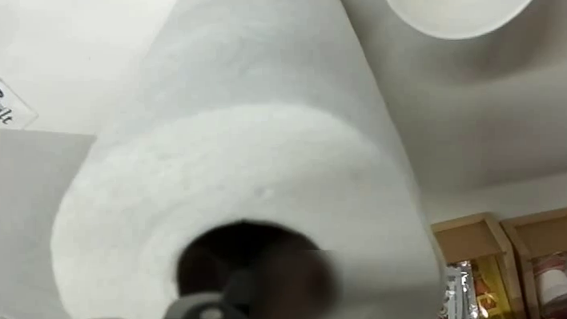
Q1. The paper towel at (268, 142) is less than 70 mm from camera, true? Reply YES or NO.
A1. NO.

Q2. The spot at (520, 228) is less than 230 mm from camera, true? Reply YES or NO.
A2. NO.

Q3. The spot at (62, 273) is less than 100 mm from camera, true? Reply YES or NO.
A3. NO.

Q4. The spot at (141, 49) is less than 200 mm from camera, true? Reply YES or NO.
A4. NO.

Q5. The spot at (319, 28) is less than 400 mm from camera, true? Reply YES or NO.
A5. YES.

